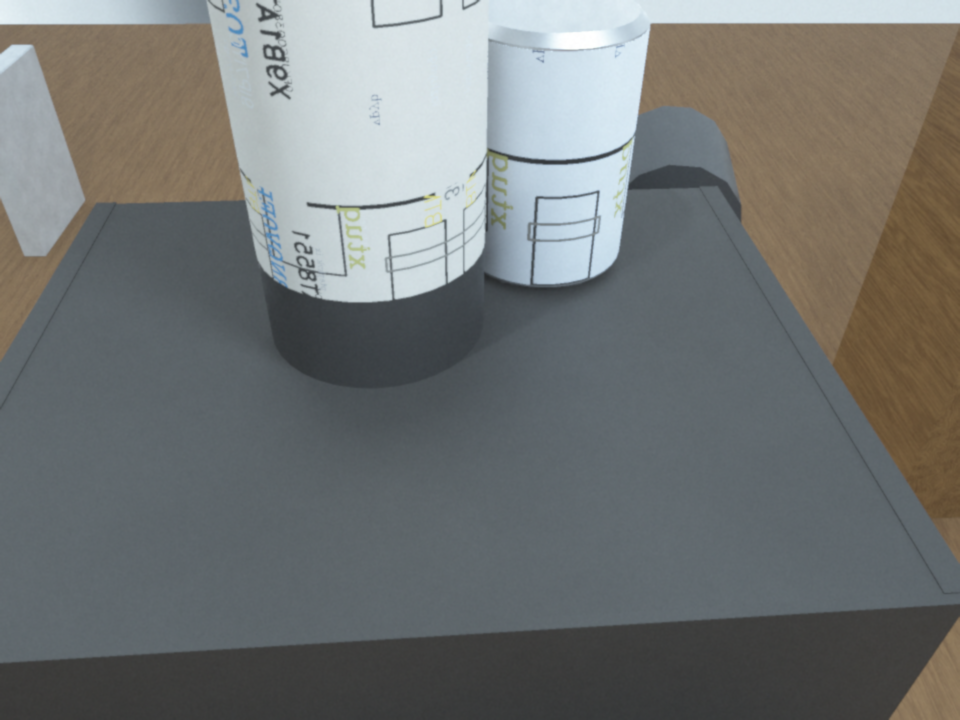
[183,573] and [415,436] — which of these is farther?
[415,436]

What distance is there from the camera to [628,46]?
295 mm

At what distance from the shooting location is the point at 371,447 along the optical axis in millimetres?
280

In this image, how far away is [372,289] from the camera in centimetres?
27.5

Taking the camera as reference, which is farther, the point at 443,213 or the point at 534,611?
the point at 443,213

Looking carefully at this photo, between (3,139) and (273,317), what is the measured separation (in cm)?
280.2

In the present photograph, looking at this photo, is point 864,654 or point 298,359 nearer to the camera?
point 864,654

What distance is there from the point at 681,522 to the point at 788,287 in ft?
8.876

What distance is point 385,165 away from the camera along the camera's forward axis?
248 mm

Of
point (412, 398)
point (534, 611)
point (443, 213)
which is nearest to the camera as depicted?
point (534, 611)

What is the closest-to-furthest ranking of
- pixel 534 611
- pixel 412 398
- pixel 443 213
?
1. pixel 534 611
2. pixel 443 213
3. pixel 412 398

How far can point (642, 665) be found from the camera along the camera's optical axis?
0.243m

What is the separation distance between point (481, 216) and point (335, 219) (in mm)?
59

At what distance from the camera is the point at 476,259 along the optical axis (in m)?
0.300

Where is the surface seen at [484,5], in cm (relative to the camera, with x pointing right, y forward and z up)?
(0.1, 24.7, 10.9)

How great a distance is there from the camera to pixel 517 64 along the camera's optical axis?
29.2cm

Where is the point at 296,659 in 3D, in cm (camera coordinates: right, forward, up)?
(-5.2, 22.7, -8.4)

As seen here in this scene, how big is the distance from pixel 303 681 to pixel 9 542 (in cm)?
10.1

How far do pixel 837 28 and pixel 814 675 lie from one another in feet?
18.197

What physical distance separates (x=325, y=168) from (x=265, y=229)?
0.134 feet

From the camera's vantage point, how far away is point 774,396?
30.3 centimetres

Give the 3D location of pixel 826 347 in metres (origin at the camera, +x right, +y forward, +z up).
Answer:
(1.077, 2.502, 0.039)

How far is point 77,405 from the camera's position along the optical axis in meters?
0.295
